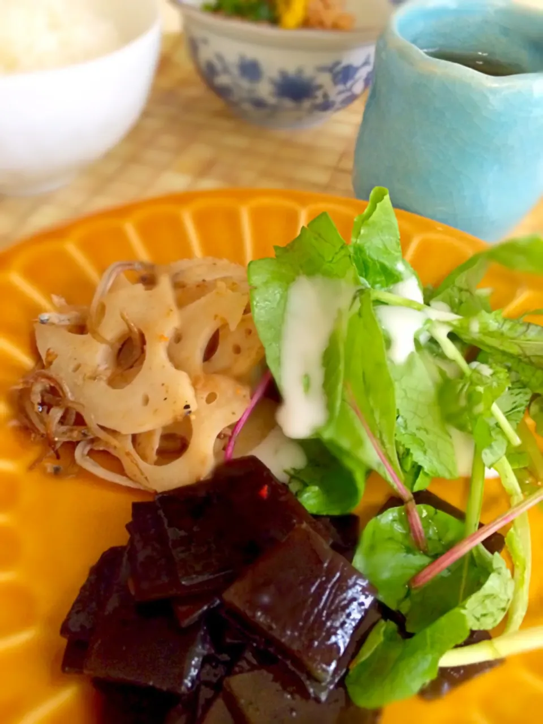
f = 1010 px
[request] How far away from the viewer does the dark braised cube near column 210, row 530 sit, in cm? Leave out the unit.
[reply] 22.2
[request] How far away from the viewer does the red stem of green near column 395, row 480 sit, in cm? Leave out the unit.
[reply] 23.7
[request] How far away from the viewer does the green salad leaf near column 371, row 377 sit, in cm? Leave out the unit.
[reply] 23.5
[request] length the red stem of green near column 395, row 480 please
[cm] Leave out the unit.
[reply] 4.2
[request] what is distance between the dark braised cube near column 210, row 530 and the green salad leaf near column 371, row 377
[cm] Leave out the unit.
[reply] 5.2
